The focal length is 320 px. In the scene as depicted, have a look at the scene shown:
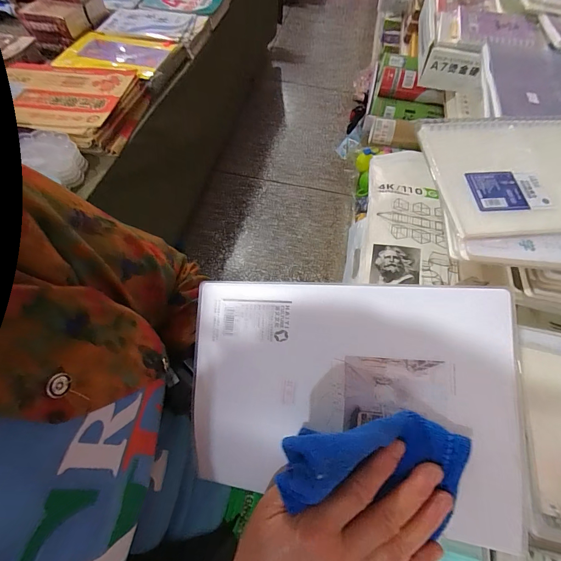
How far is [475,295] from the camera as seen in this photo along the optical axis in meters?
0.250

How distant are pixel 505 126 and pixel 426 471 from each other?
0.357m

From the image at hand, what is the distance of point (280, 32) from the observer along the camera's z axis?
78.80 inches

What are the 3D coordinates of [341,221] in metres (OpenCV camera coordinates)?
(0.262, -0.252, 1.371)

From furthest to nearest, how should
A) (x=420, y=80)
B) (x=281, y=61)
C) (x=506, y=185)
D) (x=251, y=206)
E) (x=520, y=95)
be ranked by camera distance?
(x=281, y=61)
(x=251, y=206)
(x=420, y=80)
(x=520, y=95)
(x=506, y=185)

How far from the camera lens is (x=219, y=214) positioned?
1374 millimetres

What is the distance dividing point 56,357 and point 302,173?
56.59 inches

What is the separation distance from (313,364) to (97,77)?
0.975m

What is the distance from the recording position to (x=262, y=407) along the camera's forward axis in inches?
11.09

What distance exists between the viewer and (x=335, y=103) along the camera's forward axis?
68.45 inches

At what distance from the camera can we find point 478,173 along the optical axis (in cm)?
31.3

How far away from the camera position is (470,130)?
343 millimetres

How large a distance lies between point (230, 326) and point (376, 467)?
0.158 meters

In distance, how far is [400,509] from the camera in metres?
0.215

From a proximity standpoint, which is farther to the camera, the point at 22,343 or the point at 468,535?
the point at 468,535

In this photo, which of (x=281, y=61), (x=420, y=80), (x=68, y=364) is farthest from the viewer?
(x=281, y=61)

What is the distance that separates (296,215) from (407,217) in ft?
2.660

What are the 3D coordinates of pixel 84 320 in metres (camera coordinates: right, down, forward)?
(-0.136, 0.028, 0.223)

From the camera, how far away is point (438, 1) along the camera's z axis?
1.831ft

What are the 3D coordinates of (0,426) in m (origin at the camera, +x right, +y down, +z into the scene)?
(-0.157, 0.082, 0.180)

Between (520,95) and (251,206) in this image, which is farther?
(251,206)

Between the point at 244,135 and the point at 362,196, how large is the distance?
0.861m

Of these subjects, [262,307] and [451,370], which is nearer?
[451,370]
